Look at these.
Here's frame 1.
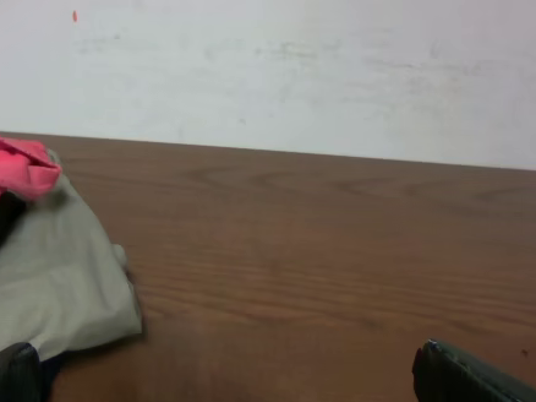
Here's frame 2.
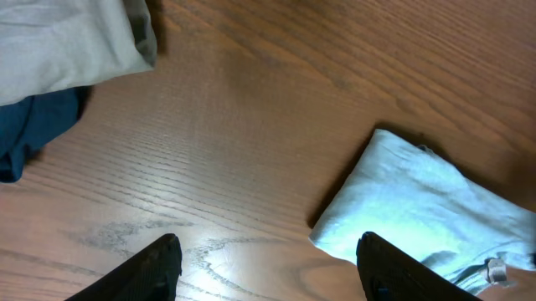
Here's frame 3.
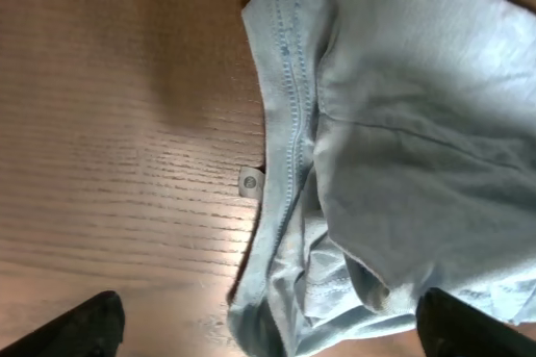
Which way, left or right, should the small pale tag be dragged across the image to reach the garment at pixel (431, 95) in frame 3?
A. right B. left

A. right

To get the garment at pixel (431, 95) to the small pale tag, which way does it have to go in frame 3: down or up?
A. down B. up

A. down

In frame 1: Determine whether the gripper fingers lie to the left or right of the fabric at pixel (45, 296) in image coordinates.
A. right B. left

A. right

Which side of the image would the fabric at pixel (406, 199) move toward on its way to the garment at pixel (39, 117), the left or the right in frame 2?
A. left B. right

A. left

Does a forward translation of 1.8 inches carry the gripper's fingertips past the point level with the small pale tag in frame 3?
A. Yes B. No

B. No

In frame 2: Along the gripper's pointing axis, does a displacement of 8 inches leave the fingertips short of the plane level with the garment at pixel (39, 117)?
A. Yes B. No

B. No

